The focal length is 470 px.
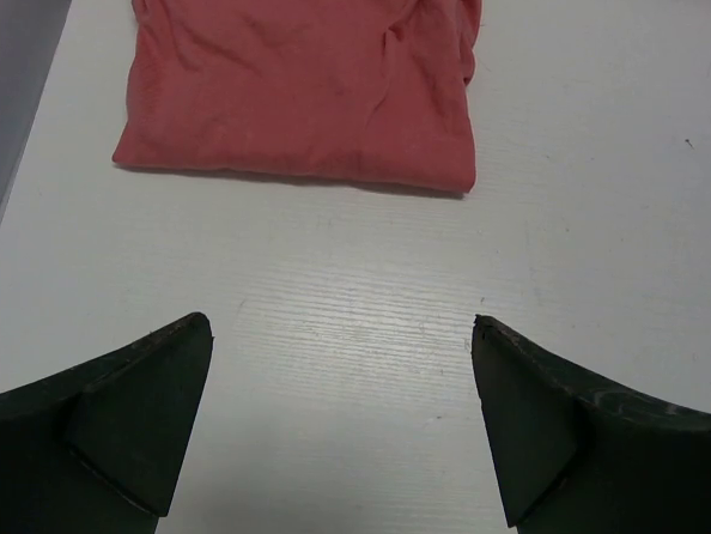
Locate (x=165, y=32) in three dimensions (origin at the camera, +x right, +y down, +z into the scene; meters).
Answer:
(-0.133, -0.164, 0.329)

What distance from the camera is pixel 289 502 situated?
282 mm

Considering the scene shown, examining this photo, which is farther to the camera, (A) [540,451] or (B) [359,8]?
(B) [359,8]

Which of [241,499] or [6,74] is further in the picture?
[6,74]

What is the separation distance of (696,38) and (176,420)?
0.519 metres

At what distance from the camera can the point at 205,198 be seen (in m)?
0.332

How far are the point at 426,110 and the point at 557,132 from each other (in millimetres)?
116

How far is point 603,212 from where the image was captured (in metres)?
0.358

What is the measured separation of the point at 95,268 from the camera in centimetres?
31.1

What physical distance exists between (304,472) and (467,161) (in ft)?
0.770

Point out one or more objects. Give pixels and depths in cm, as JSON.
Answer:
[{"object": "salmon-coral t-shirt", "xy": [305, 83], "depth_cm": 32.6}]

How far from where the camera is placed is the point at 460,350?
0.318 m

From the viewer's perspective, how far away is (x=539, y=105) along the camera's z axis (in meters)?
0.381

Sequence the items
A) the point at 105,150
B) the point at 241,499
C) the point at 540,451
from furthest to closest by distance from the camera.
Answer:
the point at 105,150
the point at 241,499
the point at 540,451

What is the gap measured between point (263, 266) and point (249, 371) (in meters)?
0.071

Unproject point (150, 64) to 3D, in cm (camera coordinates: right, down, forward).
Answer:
(-14.2, -14.1, 32.5)

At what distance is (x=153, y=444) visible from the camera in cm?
10.9

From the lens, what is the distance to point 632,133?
1.252 feet
